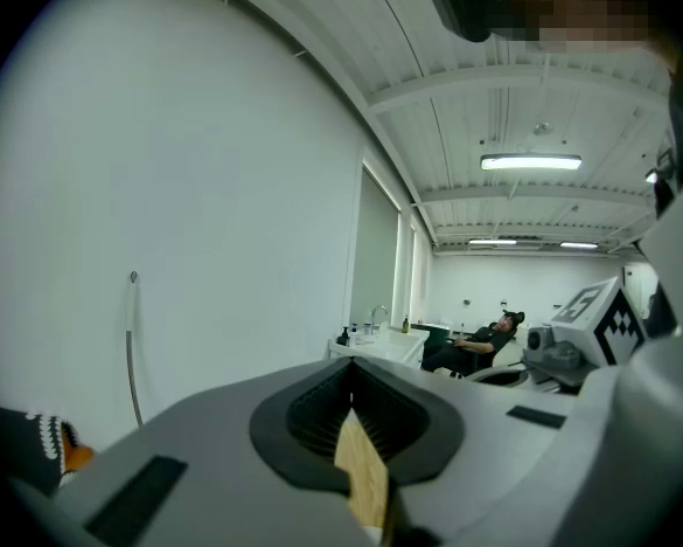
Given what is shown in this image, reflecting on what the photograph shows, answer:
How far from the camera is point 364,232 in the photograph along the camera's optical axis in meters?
1.728

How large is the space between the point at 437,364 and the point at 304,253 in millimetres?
1689

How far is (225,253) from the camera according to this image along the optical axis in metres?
0.607

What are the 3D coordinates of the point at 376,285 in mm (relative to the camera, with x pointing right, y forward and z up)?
(401, 1993, -142)

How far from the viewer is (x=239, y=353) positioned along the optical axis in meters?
0.647

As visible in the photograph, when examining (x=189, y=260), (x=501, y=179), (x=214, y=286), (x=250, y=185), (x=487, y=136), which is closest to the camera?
(x=189, y=260)

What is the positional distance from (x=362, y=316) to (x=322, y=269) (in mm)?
881

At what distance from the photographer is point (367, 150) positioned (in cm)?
147.7

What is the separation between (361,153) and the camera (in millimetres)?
1378

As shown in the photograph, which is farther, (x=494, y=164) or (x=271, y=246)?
(x=494, y=164)

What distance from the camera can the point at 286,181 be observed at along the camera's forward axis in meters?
0.807

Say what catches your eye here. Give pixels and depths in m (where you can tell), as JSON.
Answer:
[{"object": "person", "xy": [485, 344], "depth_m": 1.351}, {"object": "white sink counter", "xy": [382, 344]}]

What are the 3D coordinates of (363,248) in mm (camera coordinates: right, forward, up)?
(217, 1715, 248)

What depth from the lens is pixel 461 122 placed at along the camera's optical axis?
3.881ft

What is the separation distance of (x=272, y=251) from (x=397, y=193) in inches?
79.64

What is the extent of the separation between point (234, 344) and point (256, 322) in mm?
131

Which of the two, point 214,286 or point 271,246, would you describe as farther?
point 271,246

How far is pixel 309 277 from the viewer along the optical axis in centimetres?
96.5
